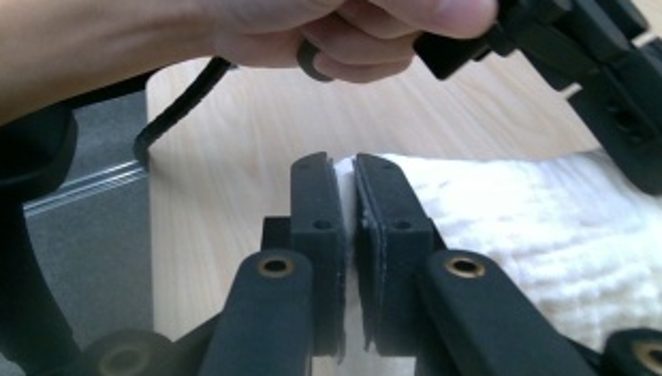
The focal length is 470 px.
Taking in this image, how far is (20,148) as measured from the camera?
0.896 ft

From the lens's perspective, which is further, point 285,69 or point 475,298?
point 285,69

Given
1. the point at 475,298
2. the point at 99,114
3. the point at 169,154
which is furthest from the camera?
the point at 99,114

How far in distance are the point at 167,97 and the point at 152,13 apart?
0.204 metres

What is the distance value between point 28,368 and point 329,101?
39.0cm

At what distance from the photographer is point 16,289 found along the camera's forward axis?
0.360 meters

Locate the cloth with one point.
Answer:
[575, 229]

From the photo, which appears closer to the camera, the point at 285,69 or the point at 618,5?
the point at 618,5

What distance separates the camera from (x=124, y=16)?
0.189m

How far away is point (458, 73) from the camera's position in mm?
350

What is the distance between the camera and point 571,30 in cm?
13.3

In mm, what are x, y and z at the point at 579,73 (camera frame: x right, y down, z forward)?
(72, -33, 138)

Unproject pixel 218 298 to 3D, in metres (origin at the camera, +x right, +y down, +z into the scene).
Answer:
(-0.060, 0.058, 0.247)

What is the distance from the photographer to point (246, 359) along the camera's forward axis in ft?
0.180

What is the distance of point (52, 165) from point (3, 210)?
0.198 ft

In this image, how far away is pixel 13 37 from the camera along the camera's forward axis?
0.198 meters

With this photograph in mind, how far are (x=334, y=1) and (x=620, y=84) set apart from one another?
0.293ft

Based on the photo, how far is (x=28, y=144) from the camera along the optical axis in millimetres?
277
